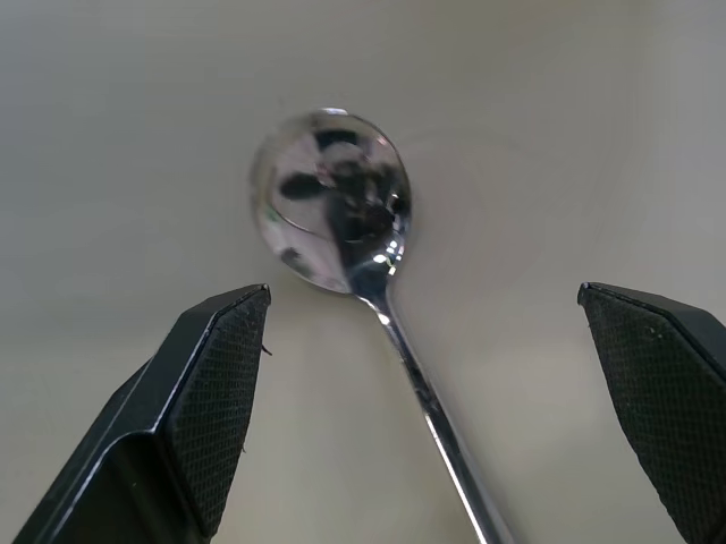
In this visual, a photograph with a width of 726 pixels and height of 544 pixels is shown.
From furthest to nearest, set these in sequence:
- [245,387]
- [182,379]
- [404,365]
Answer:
1. [404,365]
2. [245,387]
3. [182,379]

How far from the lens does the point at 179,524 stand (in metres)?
0.06

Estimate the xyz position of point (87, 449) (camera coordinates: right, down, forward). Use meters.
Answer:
(-0.034, 0.022, 0.055)

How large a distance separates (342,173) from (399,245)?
2.7 cm

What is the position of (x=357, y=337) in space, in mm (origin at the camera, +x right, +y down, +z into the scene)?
(0, 18, 122)

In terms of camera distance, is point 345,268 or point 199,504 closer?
point 199,504

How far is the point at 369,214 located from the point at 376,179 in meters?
0.01

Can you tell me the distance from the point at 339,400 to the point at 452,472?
1.25 inches

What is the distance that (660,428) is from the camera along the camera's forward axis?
75 mm

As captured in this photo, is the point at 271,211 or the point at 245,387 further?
the point at 271,211

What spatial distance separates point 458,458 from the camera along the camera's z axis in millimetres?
107

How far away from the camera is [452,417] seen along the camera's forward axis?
0.368 ft

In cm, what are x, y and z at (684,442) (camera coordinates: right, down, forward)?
(5.1, 2.7, 6.9)

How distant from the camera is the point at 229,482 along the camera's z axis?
75mm

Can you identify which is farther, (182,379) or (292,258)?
(292,258)

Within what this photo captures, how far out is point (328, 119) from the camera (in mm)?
132

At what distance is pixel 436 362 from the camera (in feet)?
0.39

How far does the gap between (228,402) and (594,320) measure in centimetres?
7.8

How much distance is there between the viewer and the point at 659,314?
0.08 meters

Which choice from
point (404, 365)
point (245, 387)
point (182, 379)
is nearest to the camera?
point (182, 379)

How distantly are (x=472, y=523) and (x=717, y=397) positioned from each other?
6.1 cm

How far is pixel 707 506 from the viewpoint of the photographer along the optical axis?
64 millimetres

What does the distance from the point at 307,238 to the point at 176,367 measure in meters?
0.07
